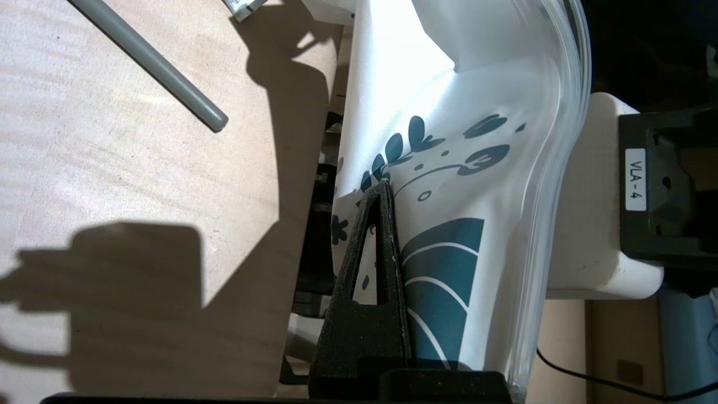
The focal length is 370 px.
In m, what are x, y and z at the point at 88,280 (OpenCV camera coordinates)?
(-0.114, 0.031, 0.152)

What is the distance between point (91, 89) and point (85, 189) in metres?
0.04

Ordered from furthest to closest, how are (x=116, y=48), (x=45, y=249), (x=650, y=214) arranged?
(x=650, y=214)
(x=116, y=48)
(x=45, y=249)

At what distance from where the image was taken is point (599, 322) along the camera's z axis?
1690mm

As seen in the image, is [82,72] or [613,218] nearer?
[82,72]

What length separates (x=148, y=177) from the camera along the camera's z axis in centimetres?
16.9

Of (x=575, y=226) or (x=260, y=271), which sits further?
(x=575, y=226)

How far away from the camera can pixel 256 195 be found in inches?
7.79

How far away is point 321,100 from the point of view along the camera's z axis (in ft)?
0.75

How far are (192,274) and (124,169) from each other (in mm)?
57

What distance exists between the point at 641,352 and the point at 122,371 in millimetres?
2003

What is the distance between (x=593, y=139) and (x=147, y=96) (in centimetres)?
27.1

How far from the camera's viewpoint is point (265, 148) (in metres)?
0.20

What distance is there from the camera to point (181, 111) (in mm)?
179

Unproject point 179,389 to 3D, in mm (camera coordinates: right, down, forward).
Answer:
(-82, 84, 167)

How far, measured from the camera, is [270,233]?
0.658 ft

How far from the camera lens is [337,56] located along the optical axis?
0.24 meters

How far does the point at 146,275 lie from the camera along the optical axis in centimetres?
16.4

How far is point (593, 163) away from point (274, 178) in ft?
0.69

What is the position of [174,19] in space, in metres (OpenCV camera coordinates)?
(-0.092, -0.094, 0.182)

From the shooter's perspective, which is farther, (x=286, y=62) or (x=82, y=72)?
(x=286, y=62)

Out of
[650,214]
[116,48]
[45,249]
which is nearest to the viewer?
[45,249]

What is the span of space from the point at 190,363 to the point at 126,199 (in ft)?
0.27
